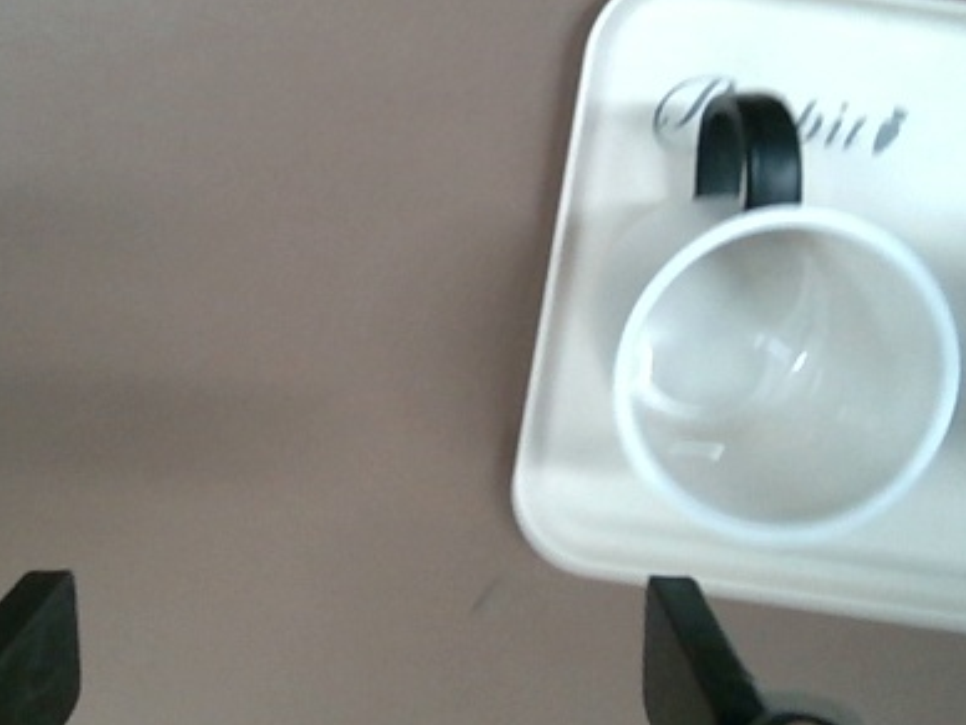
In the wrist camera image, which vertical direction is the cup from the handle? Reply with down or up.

down

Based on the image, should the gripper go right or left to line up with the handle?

right

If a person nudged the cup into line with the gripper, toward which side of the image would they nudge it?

left

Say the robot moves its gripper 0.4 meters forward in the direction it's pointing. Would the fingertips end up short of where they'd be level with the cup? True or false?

False

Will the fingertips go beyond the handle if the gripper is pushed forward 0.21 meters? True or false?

True

